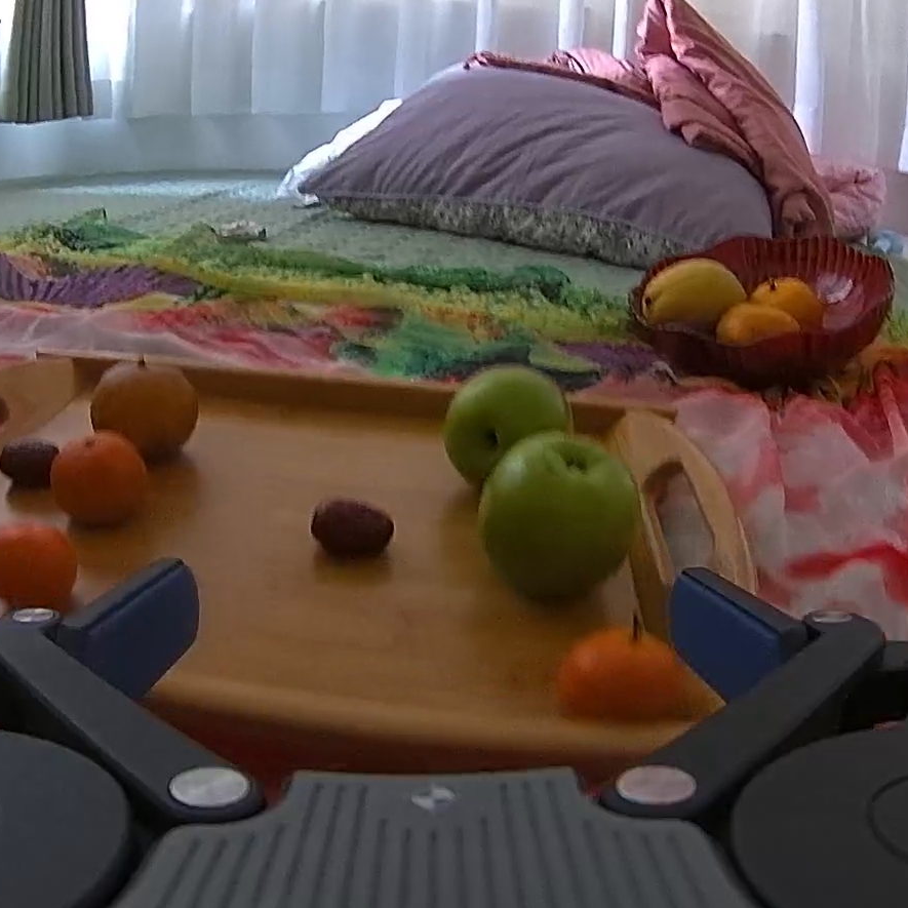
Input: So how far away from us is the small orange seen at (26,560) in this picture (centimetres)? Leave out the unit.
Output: 22.4
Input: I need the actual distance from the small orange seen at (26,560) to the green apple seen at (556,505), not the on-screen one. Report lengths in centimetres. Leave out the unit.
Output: 17.9
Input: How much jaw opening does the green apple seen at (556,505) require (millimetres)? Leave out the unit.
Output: 55
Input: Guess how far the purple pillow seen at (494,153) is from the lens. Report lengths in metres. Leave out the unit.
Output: 0.994
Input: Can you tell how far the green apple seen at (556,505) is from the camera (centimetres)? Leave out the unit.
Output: 24.9
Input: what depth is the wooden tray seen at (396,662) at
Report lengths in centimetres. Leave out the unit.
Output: 23.1
